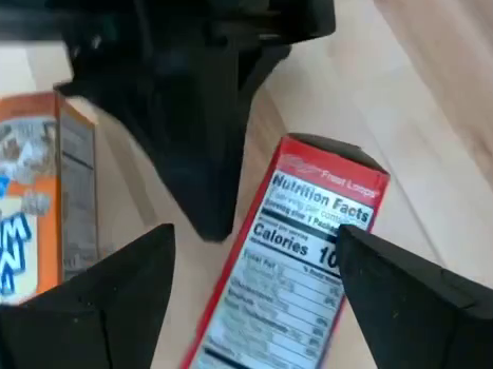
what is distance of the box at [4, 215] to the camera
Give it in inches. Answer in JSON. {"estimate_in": 6.2}
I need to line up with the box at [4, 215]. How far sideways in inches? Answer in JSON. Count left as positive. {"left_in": 4.4}
